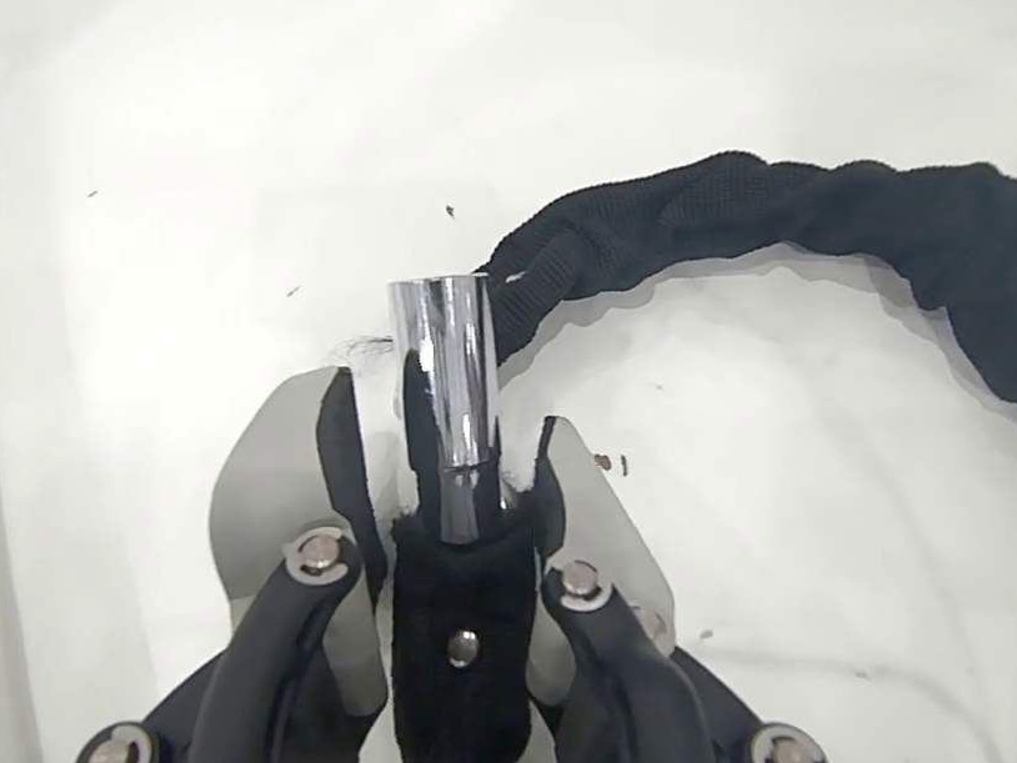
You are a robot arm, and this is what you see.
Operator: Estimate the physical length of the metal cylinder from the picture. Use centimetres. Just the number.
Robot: 5
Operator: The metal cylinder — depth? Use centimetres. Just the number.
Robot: 11
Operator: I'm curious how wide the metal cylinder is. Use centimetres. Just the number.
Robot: 2
